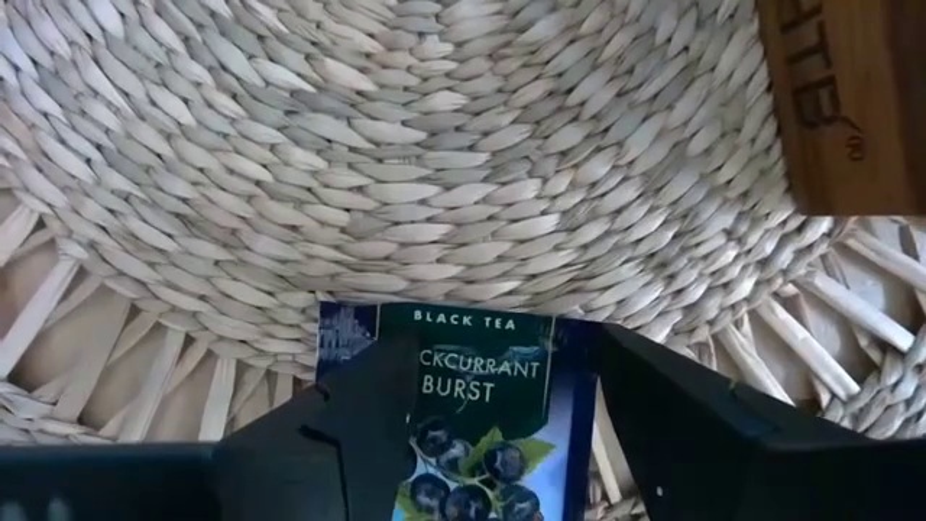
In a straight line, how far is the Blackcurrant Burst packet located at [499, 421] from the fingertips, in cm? 1.9 centimeters
